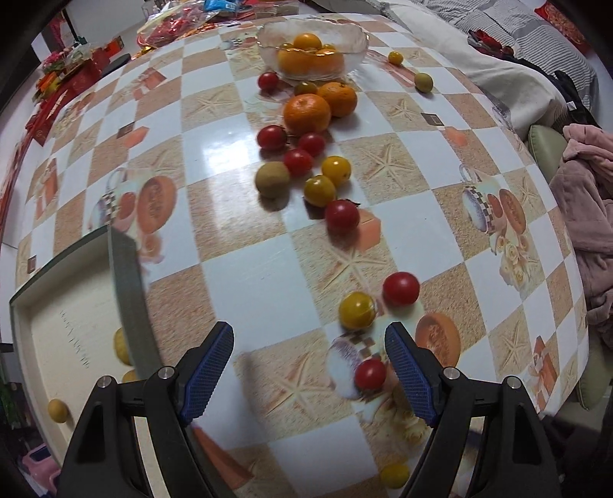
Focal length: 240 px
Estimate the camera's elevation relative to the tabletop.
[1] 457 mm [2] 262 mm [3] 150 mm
3
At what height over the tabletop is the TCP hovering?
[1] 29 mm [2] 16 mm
2
